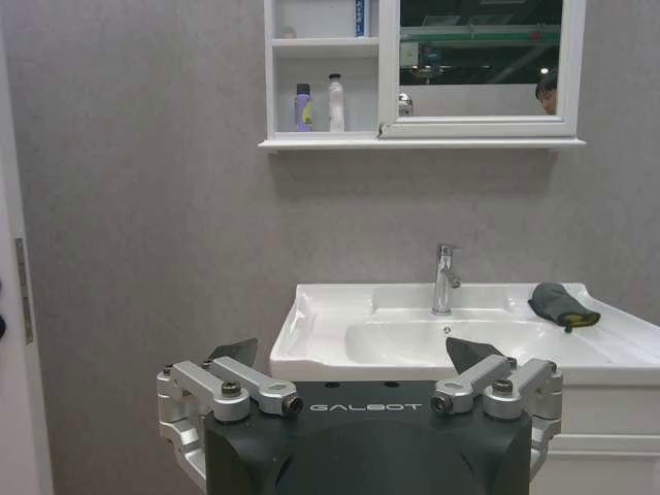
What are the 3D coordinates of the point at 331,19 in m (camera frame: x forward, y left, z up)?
(1.007, 0.001, 0.582)

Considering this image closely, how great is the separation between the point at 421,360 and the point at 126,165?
2.984 feet

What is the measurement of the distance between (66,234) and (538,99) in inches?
50.04

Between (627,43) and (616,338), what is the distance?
728 mm

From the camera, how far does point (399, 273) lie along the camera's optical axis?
110.1 cm

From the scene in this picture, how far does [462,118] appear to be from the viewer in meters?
0.953

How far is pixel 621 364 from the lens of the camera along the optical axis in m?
0.682

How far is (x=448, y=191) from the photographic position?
1.067 m

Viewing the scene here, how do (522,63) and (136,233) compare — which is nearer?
(522,63)

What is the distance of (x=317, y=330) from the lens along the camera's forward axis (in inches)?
37.00

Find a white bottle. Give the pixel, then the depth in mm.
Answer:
(335,101), 982 mm

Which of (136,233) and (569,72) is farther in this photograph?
(136,233)

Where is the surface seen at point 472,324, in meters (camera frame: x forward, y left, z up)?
(1.004, -0.349, -0.178)

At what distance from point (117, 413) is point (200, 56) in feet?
3.347

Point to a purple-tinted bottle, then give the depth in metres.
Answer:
(302,108), 0.972 metres

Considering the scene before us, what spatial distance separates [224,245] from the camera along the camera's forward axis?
3.602 feet

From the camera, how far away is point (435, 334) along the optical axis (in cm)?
99.7

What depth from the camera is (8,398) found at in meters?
0.598
